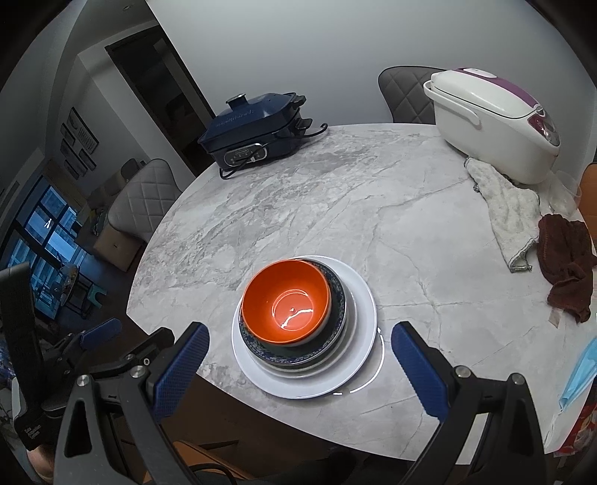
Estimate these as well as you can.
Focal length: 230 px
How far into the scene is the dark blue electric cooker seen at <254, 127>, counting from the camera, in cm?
The depth is 54.1 cm.
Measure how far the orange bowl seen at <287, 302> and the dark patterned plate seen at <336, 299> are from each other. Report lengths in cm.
Just about 6.8 cm.
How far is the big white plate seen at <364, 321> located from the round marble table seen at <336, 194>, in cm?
Just about 28.5 cm.
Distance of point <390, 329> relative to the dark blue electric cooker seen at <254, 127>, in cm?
Roughly 57.7 cm in a straight line.
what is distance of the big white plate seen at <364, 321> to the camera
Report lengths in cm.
It's about 28.1 cm away.
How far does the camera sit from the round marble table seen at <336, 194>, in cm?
Estimated at 46.6 cm.
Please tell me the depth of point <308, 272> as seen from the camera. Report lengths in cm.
It's 29.0 cm away.
